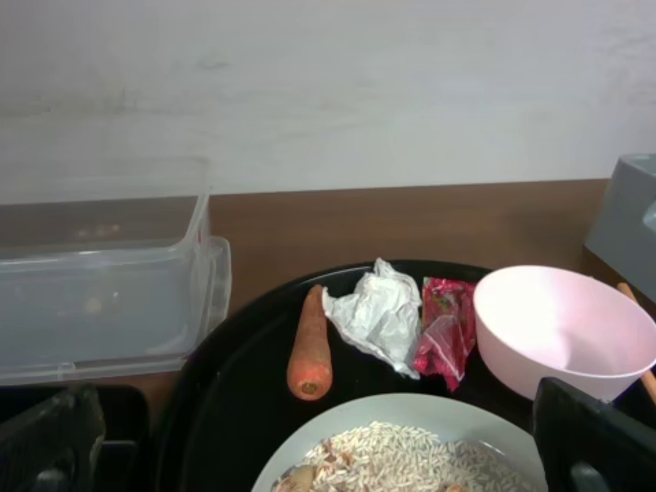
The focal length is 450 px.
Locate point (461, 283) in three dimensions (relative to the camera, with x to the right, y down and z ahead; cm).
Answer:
(12.5, 3.5, 41.8)

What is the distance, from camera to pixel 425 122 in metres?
0.614

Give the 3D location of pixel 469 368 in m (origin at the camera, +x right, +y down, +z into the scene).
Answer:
(0.109, 0.094, 0.342)

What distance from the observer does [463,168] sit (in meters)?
0.654

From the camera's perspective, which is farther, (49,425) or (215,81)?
(215,81)

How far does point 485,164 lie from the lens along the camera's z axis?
65.5cm

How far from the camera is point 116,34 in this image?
1.688 ft

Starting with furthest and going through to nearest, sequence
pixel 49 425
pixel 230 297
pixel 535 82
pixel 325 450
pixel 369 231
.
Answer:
1. pixel 535 82
2. pixel 369 231
3. pixel 230 297
4. pixel 325 450
5. pixel 49 425

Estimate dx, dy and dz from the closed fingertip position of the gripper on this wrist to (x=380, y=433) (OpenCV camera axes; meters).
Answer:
(0.035, 0.083, 0.179)

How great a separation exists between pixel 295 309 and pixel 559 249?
0.316m

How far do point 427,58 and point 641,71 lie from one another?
312mm

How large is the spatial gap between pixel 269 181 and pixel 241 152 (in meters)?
0.056

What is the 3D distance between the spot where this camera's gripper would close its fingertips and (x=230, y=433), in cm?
21.8

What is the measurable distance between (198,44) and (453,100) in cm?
33.7

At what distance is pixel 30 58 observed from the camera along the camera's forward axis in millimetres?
514

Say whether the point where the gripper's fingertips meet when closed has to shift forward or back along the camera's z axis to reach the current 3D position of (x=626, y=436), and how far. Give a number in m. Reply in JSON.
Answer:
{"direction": "back", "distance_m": 0.027}

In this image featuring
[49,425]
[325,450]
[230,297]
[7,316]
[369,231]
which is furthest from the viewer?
[369,231]

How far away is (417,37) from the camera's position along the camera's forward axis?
1.839 feet

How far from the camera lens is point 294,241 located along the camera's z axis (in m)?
0.513

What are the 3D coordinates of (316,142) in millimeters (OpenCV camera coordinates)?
(-16, -141, 608)

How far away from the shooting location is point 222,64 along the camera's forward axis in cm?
54.5

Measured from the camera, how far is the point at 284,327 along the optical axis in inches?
14.73

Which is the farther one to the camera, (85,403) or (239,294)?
(239,294)

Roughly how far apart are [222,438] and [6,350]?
0.571 feet

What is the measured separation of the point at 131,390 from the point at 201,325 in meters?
0.099

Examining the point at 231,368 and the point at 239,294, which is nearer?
the point at 231,368

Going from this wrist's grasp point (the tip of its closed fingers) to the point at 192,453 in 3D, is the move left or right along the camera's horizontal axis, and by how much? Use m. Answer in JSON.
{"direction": "left", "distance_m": 0.082}
